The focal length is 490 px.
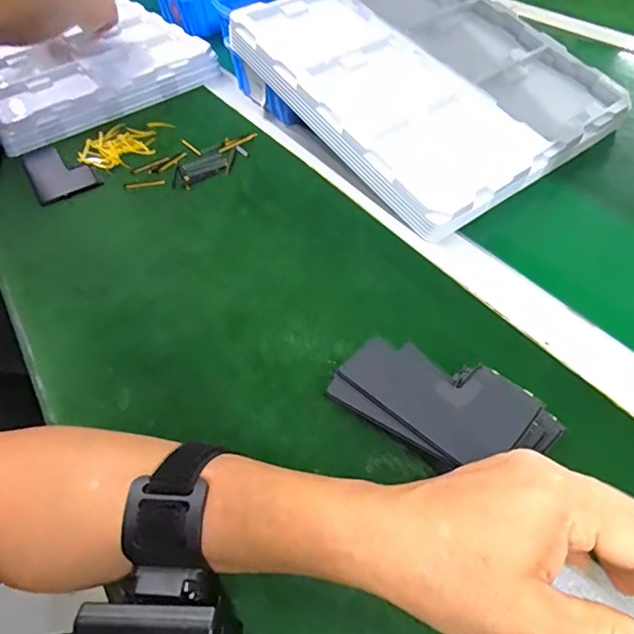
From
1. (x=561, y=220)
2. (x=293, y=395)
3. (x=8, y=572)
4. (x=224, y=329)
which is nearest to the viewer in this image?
(x=8, y=572)

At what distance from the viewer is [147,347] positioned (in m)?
0.375

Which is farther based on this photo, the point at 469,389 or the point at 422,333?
the point at 422,333

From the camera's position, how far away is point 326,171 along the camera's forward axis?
499 millimetres

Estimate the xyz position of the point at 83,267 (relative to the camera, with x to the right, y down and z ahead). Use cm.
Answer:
(-20.0, -4.3, 42.4)

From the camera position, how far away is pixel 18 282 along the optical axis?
42.0cm

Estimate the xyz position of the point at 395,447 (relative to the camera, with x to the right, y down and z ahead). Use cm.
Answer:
(4.8, 7.9, 30.2)

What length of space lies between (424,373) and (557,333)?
0.111m

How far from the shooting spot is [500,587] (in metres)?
0.181

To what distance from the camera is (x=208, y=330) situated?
380 millimetres

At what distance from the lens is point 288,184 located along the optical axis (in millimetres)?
489

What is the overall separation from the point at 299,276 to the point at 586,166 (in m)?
0.308

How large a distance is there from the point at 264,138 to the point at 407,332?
30.5cm

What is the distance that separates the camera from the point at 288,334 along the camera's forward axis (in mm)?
370

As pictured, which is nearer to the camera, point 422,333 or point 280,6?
point 422,333

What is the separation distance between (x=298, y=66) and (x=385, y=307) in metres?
0.262

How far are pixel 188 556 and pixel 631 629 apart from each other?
179 millimetres

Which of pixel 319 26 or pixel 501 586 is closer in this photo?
pixel 501 586

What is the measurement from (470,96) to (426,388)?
1.046 ft

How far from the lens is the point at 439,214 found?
0.396 metres

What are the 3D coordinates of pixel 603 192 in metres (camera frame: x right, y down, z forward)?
(0.264, -0.115, 0.446)

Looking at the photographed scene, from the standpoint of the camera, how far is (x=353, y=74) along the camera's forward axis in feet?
1.560

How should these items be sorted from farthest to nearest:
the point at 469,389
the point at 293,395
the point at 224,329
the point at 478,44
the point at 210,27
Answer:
the point at 210,27
the point at 478,44
the point at 224,329
the point at 293,395
the point at 469,389
